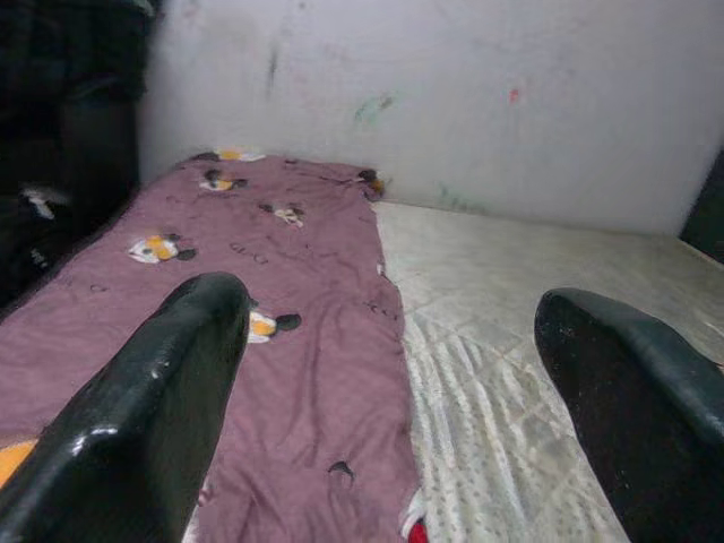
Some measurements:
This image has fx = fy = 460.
Depth estimate for point [348, 203], please. I need it in cm. Number only.
130.2
Depth estimate for point [229, 342], please. I need it in cm. Number only.
9.1
Depth estimate for point [121, 367], please. I need it in cm. Number only.
6.4
Depth estimate for point [186, 290], please. I need it in cm. Number only.
8.9
Depth estimate for point [379, 118], please. I need it in cm. Number only.
137.8
